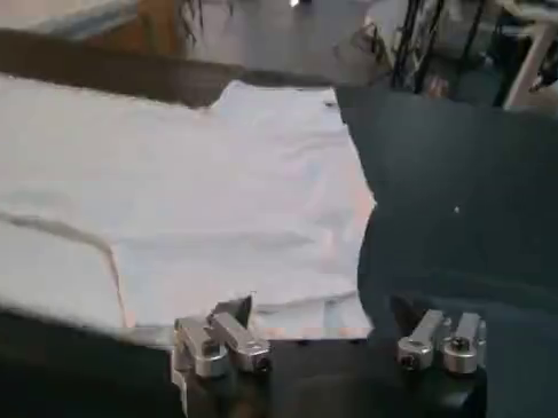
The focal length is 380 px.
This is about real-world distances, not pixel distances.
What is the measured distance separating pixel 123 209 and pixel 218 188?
0.326ft

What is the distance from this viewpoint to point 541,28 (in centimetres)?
133.3

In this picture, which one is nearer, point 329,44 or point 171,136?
point 171,136

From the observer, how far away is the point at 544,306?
1.025ft

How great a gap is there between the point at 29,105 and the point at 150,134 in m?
0.208

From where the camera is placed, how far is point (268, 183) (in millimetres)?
436

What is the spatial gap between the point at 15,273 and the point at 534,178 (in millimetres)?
585

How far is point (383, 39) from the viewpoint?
128.68 inches

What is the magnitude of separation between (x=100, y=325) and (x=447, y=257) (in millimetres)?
312

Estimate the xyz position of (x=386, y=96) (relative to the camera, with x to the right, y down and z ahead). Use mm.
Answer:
(189, -196, 644)

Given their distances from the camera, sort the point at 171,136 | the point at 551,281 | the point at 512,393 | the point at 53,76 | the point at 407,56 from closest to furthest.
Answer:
the point at 512,393
the point at 551,281
the point at 171,136
the point at 53,76
the point at 407,56

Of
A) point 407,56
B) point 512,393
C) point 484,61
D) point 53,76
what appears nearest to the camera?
point 512,393

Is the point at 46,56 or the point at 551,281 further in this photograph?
the point at 46,56

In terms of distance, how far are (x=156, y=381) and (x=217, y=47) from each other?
3.507m

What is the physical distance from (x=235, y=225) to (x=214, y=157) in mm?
126

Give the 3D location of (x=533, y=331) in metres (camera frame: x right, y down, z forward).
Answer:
(0.212, 0.102, 0.293)

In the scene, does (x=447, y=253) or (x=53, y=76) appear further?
(x=53, y=76)

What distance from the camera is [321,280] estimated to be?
0.330 metres

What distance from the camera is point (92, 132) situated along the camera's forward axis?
511mm

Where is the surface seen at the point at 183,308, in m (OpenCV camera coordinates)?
(-0.076, 0.080, 0.305)

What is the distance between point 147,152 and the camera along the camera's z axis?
474mm

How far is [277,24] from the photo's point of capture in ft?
13.133

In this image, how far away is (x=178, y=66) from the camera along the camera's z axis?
0.712m
